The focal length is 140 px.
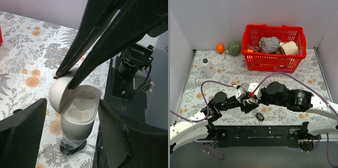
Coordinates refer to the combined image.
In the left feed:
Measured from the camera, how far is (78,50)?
0.089 metres

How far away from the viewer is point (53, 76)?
462 millimetres

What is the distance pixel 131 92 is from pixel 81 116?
407 mm

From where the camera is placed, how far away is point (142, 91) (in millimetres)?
488

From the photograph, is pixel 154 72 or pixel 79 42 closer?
pixel 79 42

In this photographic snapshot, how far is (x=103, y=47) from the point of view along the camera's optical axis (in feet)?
0.268

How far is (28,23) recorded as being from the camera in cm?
63.8

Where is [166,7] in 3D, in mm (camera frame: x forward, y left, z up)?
(64, -37, 34)

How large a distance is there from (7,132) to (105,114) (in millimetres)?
73

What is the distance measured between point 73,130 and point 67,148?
24.9 cm

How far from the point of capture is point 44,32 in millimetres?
616

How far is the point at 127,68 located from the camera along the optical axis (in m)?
0.457

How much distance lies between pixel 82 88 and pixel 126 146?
67mm

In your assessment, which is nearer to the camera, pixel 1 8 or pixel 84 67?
pixel 84 67

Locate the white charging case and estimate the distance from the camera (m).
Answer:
(77, 120), 0.090 m

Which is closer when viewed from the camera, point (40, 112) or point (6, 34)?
point (40, 112)

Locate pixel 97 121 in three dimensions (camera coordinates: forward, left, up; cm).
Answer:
(38.7, -3.6, -10.6)

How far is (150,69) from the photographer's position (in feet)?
1.451
